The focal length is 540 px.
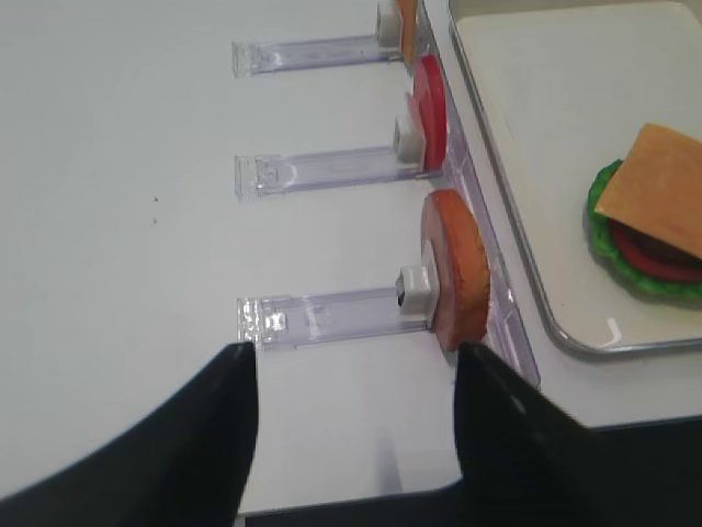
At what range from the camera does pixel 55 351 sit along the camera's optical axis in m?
0.35

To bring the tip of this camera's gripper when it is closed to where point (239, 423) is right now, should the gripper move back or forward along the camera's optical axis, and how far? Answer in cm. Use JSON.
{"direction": "back", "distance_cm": 1.9}

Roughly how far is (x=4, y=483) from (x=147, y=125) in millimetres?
278

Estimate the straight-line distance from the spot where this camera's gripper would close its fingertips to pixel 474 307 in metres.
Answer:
0.17

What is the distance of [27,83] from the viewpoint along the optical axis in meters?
0.48

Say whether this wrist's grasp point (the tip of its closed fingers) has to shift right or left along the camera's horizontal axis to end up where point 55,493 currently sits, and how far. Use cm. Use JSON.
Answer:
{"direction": "left", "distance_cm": 3.6}

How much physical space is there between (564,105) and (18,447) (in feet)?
1.53

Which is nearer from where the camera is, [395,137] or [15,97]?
[395,137]

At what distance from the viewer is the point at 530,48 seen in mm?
497

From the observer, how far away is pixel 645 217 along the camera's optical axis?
1.137ft

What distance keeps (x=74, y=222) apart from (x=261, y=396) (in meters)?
0.20

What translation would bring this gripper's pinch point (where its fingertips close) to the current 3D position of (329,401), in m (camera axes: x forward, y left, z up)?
(0.211, 0.015, -0.072)

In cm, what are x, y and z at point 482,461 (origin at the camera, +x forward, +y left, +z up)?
(9.9, -2.4, -4.0)

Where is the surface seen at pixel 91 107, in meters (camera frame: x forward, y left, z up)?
(0.467, 0.225, 0.114)

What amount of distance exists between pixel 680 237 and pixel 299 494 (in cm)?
27.6

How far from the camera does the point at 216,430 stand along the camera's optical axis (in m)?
0.09

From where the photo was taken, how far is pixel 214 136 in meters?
0.45

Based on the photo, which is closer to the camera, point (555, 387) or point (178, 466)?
point (178, 466)

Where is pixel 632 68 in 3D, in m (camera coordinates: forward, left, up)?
(0.479, -0.247, 0.151)

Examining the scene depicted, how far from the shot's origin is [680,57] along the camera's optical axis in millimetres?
484

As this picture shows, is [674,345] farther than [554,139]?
No

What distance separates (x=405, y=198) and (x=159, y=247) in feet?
0.61

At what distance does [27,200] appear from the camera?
0.41 meters

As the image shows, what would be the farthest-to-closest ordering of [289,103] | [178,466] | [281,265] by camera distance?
[289,103]
[281,265]
[178,466]

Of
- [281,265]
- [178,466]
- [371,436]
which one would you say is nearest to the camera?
[178,466]

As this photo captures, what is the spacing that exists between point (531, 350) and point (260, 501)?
0.623 feet

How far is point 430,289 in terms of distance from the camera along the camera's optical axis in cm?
32.3
